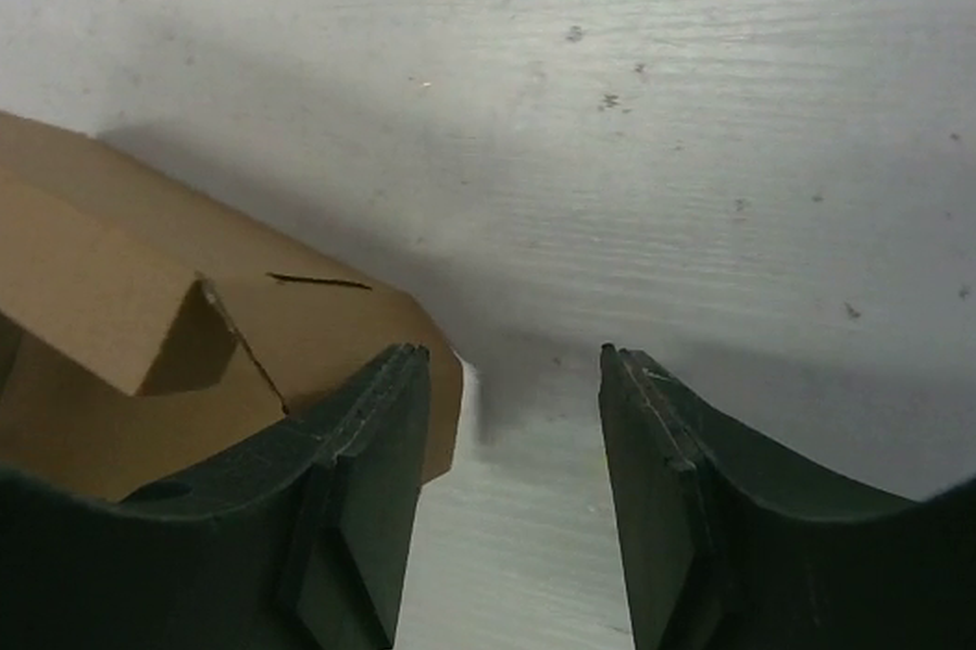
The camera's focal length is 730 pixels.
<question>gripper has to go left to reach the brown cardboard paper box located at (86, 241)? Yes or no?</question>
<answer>Yes</answer>
